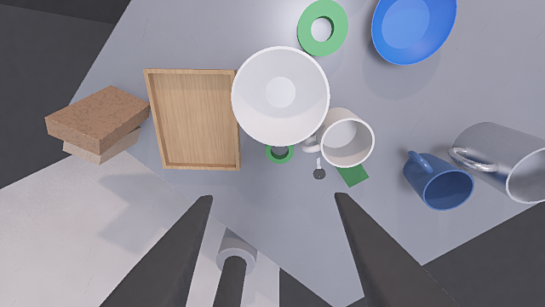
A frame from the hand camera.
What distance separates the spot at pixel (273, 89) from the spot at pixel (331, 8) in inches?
~5.3 inches

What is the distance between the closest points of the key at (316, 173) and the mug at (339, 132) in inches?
~0.8 inches

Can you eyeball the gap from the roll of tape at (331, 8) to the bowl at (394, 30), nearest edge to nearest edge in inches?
~1.2 inches

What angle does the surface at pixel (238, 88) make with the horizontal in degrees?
~62°

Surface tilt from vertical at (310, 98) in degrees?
~30°

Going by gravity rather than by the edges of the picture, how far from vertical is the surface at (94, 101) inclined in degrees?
~14°

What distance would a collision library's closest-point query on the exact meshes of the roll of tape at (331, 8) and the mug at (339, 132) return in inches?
~3.3 inches

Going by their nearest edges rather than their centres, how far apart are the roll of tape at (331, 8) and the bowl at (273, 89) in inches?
~1.2 inches

